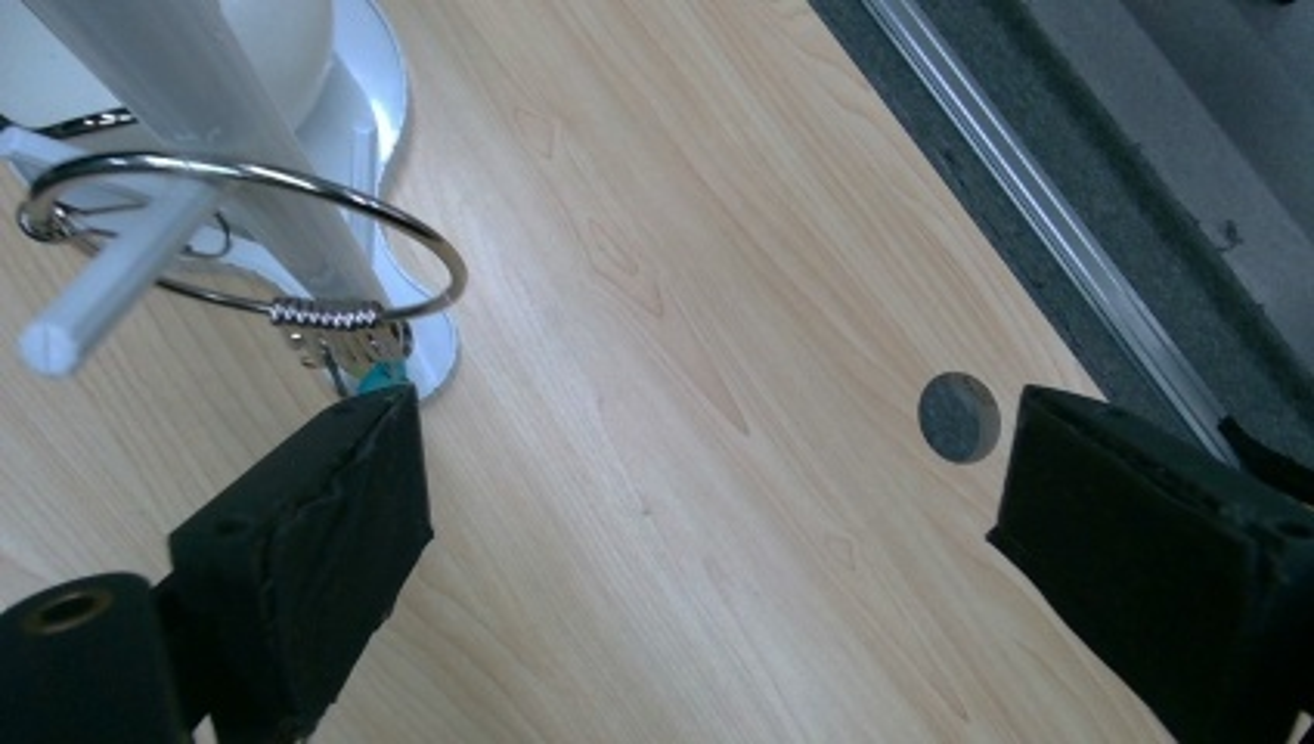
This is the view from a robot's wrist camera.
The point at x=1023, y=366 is 0.0 centimetres above the table.
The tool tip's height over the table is 20.7 centimetres.
